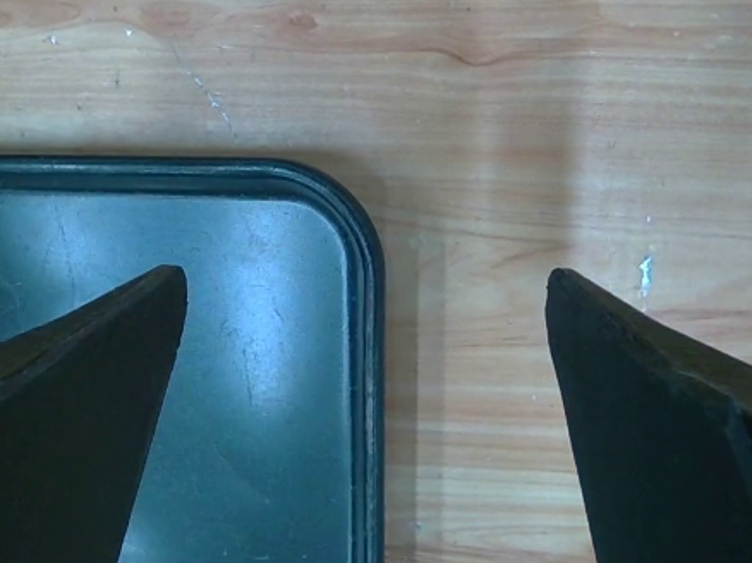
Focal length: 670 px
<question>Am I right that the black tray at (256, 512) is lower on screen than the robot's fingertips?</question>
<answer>Yes.</answer>
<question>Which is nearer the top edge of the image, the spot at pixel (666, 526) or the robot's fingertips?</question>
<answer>The robot's fingertips.</answer>
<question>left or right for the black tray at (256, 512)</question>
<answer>Left.</answer>
